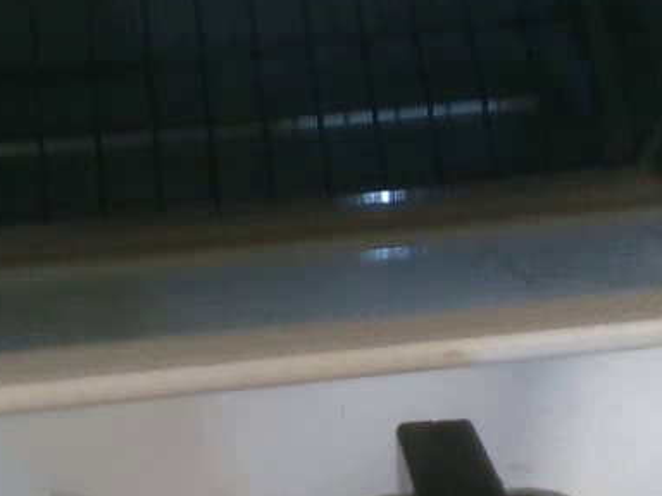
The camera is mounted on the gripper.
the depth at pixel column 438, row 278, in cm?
46.9 cm.
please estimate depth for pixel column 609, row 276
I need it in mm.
477 mm.
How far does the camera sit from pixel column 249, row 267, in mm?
455 mm.
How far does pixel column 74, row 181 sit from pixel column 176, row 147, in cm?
4.8 cm.
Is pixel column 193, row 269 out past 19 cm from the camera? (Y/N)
Y.
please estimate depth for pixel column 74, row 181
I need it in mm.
460 mm.
